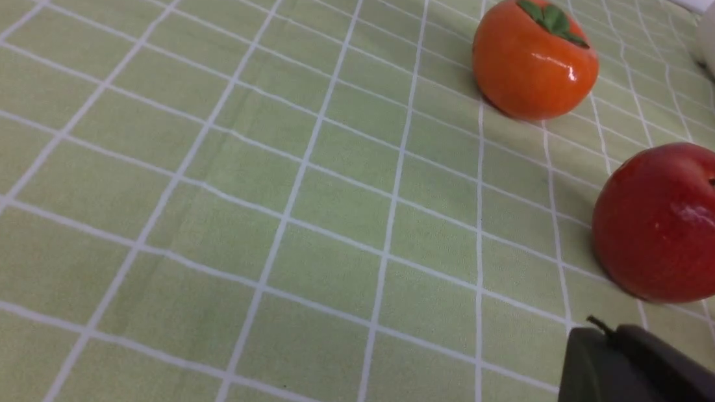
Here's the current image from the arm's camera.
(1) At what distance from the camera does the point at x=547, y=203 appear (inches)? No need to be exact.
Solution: 13 in
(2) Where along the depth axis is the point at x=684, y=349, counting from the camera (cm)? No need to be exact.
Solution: 29 cm
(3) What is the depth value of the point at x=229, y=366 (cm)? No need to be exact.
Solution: 20 cm
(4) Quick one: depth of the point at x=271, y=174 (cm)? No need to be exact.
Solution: 28 cm
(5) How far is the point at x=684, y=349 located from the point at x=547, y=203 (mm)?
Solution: 103 mm
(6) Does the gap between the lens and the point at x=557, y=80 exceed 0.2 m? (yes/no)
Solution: yes
